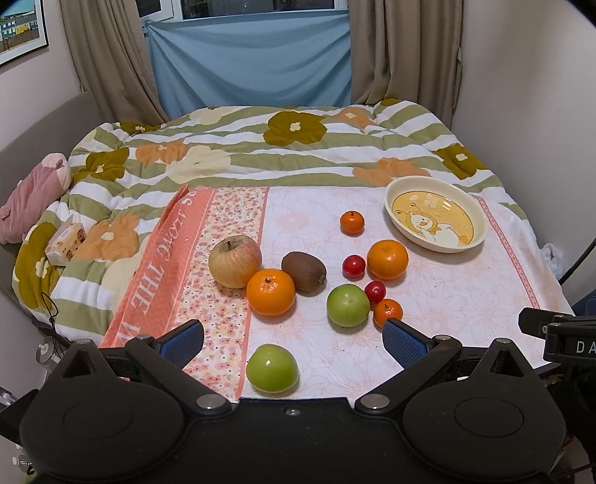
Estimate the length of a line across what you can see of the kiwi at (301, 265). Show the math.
Actual span ≈ 6.1 cm
Edges: (291, 252), (318, 287)
Span in pixels = √((318 − 291)² + (287 − 252)²) = 44 px
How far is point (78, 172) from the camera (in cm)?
86.6
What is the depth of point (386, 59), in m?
1.024
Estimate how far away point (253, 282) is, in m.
0.332
